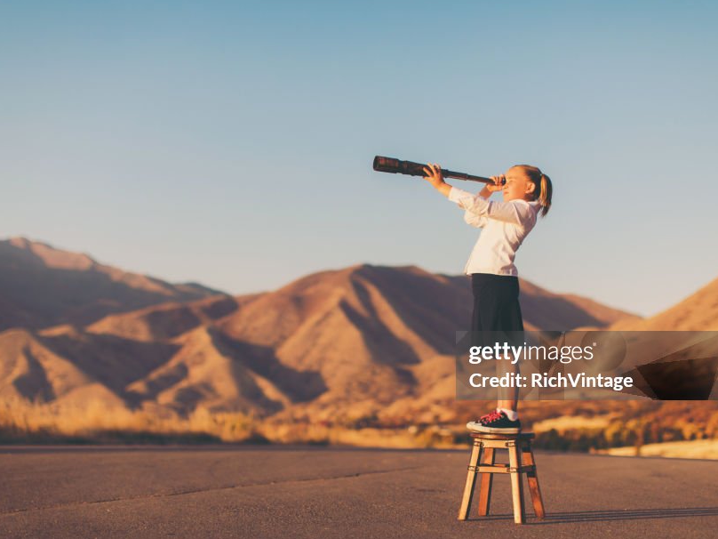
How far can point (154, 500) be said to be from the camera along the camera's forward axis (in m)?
7.51

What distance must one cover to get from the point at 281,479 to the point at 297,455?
137 inches

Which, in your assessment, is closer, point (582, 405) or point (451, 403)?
point (582, 405)

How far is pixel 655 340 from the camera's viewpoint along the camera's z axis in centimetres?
4536

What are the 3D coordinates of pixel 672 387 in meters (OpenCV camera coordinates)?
(11.82, 4.44, 34.17)

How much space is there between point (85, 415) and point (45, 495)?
532 inches

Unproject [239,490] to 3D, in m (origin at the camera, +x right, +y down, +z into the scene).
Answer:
(-1.08, 2.00, 8.26)

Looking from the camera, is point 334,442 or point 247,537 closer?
point 247,537

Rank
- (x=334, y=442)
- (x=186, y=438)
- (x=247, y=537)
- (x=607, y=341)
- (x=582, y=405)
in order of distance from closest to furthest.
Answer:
(x=247, y=537) → (x=186, y=438) → (x=334, y=442) → (x=582, y=405) → (x=607, y=341)

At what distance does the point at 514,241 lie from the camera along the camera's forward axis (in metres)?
6.58

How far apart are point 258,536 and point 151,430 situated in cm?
1585

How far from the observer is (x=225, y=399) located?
75.7 meters

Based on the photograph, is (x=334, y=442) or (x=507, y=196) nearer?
(x=507, y=196)

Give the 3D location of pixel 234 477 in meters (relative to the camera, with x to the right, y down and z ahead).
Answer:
(-1.30, 2.16, 9.49)

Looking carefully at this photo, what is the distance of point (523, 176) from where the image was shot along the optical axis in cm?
684

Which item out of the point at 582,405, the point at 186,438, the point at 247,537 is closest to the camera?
the point at 247,537

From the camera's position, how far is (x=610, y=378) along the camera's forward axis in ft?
123

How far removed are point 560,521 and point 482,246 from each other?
6.91ft

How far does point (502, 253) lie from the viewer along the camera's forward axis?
6.59 m

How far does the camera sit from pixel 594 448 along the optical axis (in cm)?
2421

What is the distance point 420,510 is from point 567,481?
9.85 feet

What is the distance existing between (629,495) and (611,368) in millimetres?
37142

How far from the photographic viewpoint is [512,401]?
6.53m
